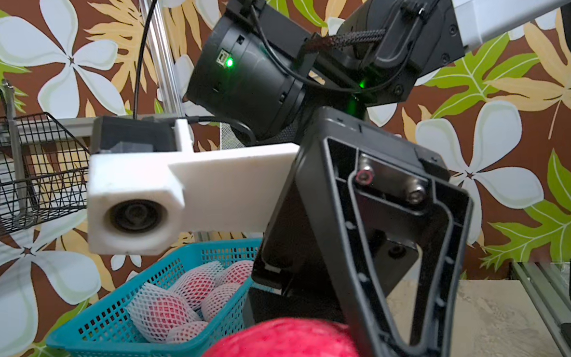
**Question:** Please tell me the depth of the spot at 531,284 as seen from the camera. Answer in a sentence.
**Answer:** It's roughly 54.6cm from the lens.

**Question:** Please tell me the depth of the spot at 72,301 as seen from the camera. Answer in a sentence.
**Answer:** It's roughly 58.2cm from the lens.

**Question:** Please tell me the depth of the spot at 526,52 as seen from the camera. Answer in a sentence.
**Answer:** It's roughly 54.3cm from the lens.

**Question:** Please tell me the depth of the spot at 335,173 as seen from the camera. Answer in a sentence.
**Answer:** It's roughly 11.1cm from the lens.

